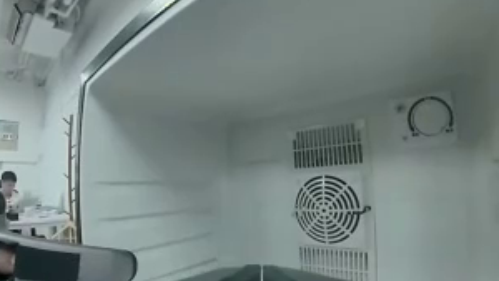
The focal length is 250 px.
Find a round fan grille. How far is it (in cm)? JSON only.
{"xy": [330, 208], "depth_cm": 27.7}
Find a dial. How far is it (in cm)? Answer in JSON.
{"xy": [428, 117], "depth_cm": 23.0}
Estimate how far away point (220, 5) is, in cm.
13.8
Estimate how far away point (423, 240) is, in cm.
22.2
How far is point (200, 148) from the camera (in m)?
0.36
